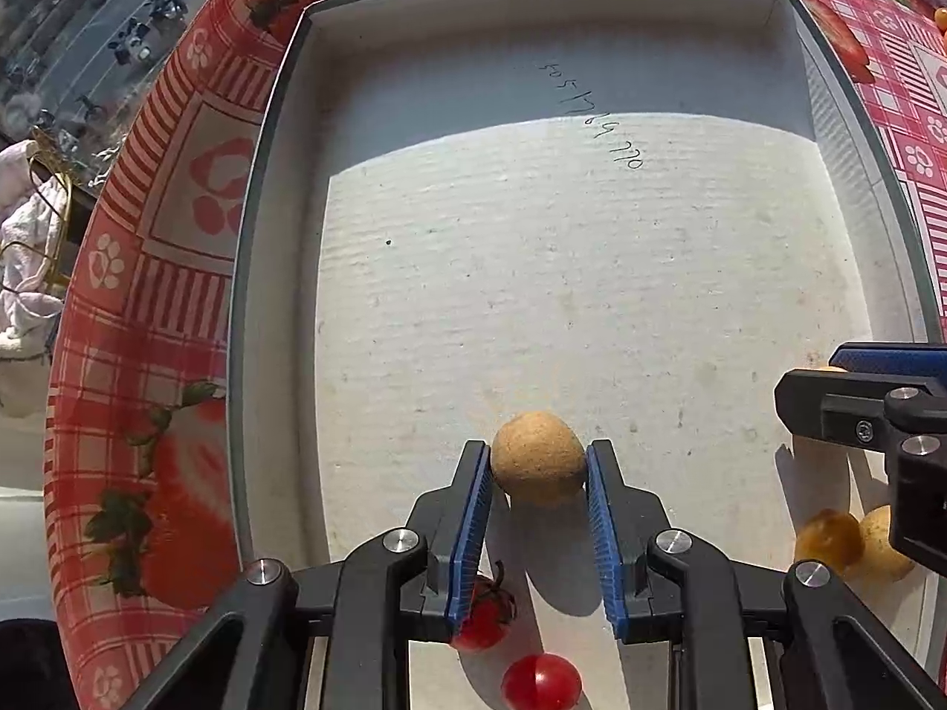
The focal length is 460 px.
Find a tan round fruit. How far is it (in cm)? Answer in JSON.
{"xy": [536, 457], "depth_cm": 10.9}
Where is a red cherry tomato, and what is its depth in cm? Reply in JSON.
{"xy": [540, 685], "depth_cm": 10.0}
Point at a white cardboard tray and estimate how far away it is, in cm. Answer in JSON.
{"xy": [458, 253], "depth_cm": 14.4}
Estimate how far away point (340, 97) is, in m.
0.162
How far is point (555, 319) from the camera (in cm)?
13.8
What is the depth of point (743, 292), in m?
0.138
